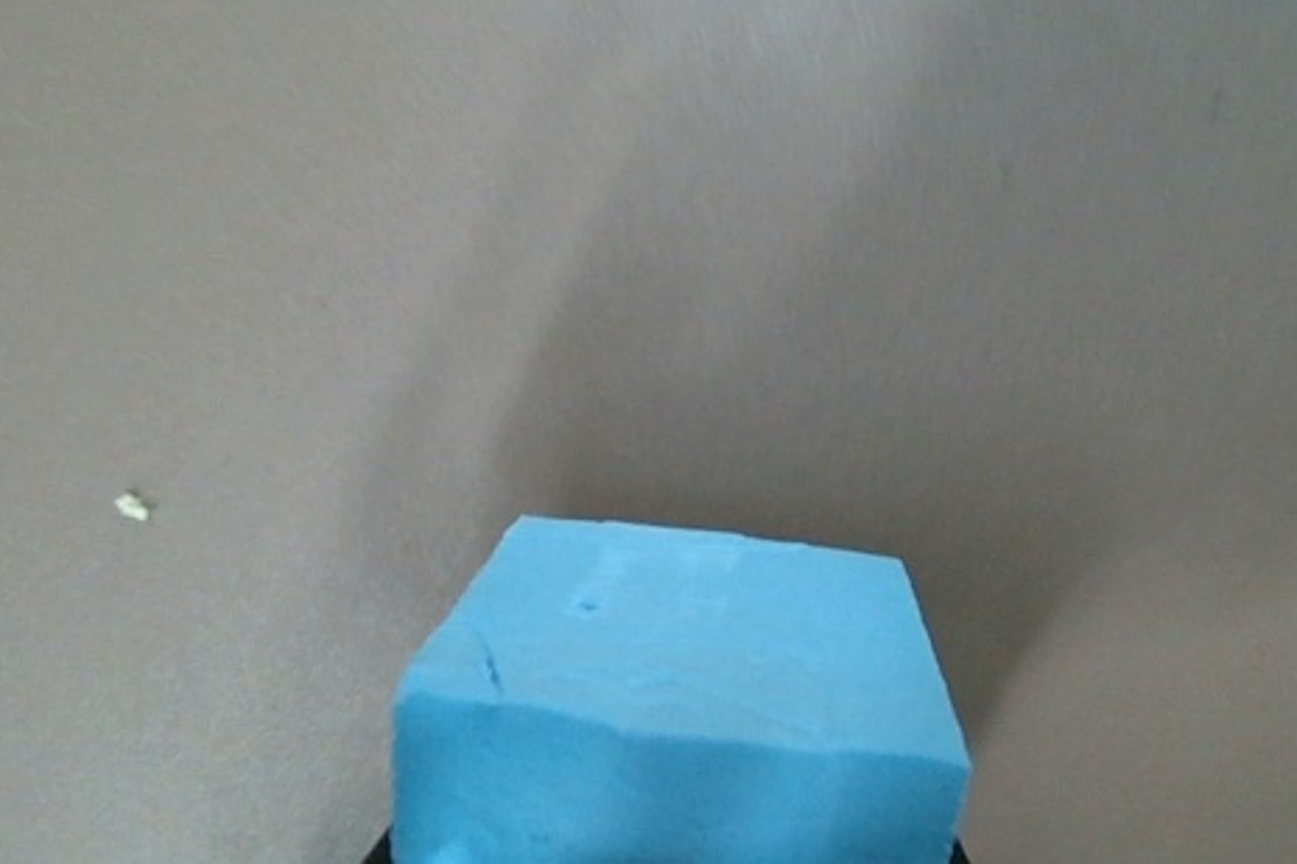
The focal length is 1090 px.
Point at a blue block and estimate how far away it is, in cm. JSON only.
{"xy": [680, 770], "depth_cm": 10.9}
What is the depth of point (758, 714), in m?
0.114
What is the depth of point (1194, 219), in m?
0.176
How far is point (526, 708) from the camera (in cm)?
10.9
